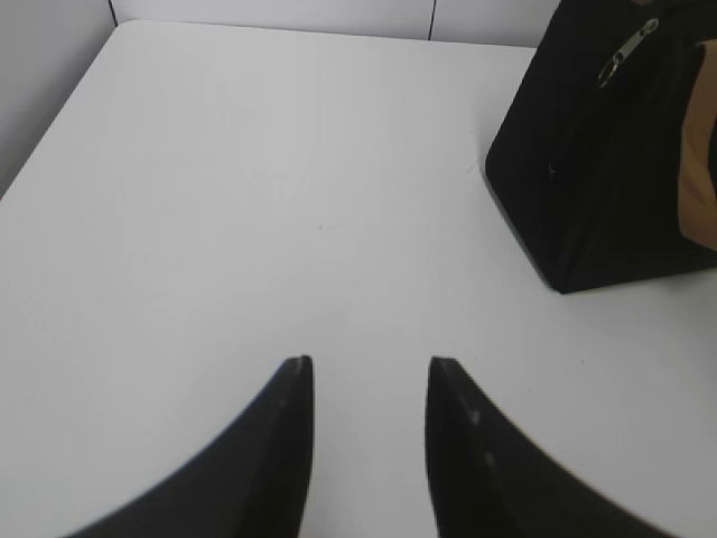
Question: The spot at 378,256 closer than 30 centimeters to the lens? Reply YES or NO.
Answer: NO

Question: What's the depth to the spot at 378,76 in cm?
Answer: About 60.4 centimeters

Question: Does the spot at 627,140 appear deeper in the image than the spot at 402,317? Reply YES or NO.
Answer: NO

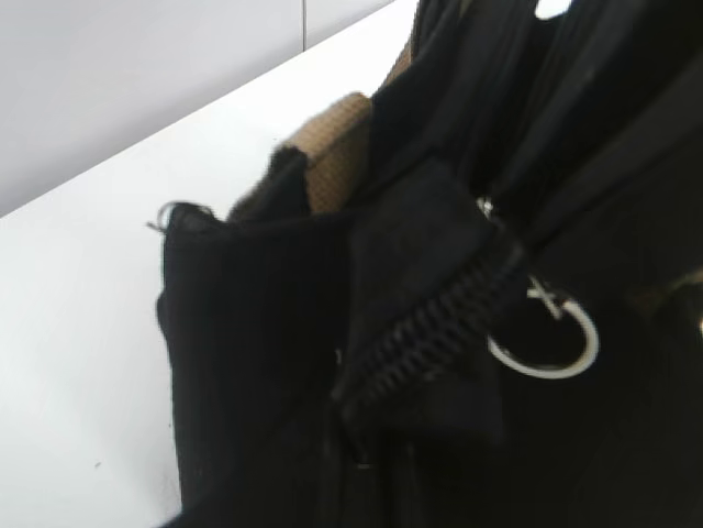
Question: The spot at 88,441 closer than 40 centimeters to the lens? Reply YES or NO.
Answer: YES

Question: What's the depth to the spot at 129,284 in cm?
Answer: About 28.0 centimeters

